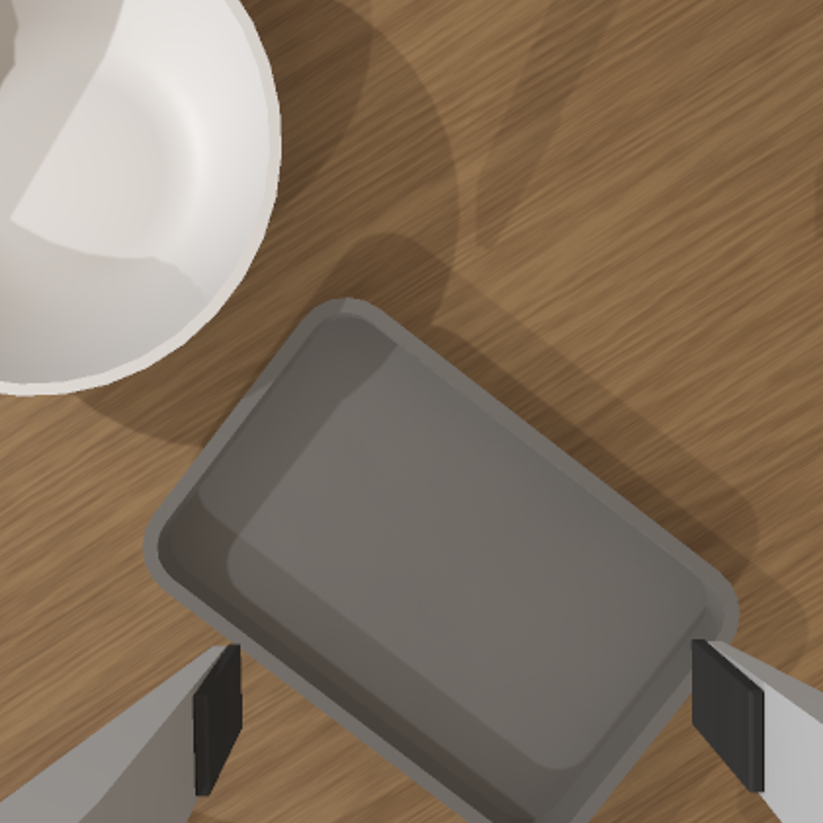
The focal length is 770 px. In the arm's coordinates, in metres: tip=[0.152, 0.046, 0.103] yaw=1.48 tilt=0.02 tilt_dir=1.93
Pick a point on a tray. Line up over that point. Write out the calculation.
Tray: pixel (438, 577)
Where the gripper would land: (441, 585)
Offset right in the image ≈ -0.001 m
Offset up in the image ≈ 0.002 m
Image right, in the arm's axes = (cos(yaw), sin(yaw)) = (cos(1.48), sin(1.48)) = (0.091, 0.996)
Image up, in the arm's axes = (-sin(yaw), cos(yaw)) = (-0.996, 0.091)
Move = offset right × image right + offset up × image up = -0.001 × (0.091, 0.996) + 0.002 × (-0.996, 0.091) = (-0.002, -0.001) m
Target = tip + move = (0.152, 0.046) + (-0.002, -0.001) = (0.150, 0.045) m
Distance to move = √((-0.002)² + (-0.001)²) = 0.002 m
Lined up already (within 0.02 m)? 0.002 < 0.02, so yes
